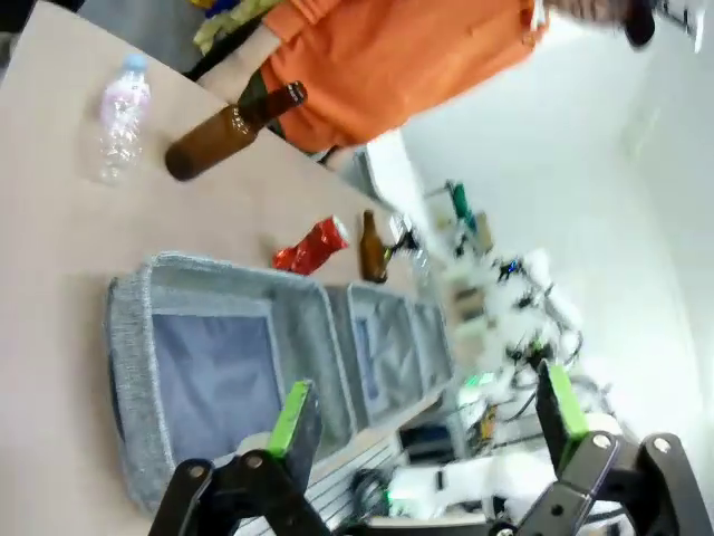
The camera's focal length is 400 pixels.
[request] Quick one: depth of the spot at pixel (x=48, y=504)?
[reply] 20.7 cm
[request] Where in the image do you see the red can, and how far from the camera (in centimeters)?
[reply] (x=312, y=245), 56.8 cm
